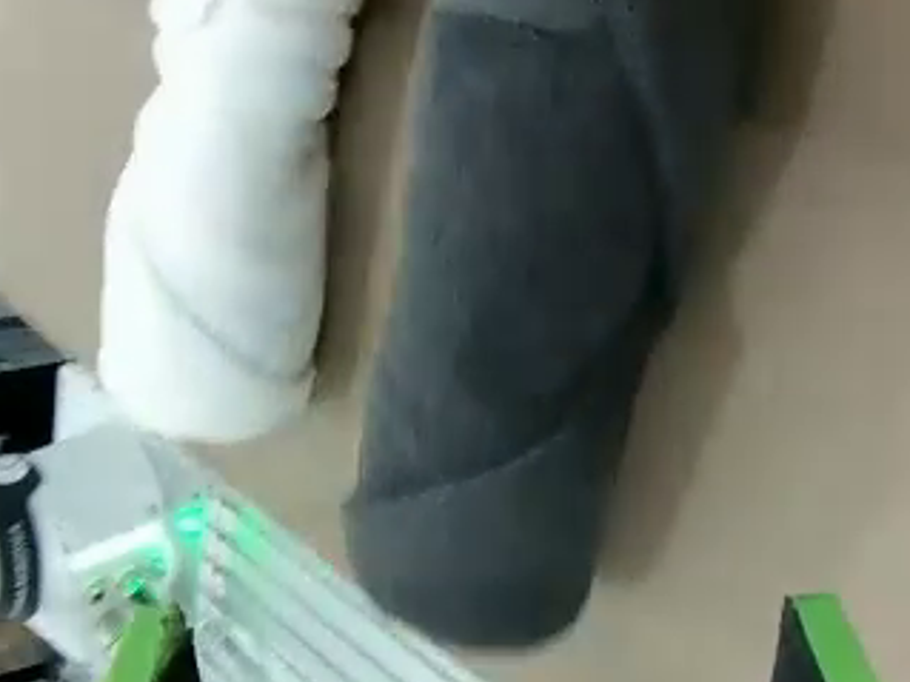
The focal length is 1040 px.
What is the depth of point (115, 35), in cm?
50.3
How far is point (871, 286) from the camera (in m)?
0.269
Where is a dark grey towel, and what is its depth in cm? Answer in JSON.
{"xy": [591, 61], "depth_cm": 24.2}
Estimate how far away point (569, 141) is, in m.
0.250
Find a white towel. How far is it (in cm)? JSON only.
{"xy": [218, 221], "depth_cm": 35.1}
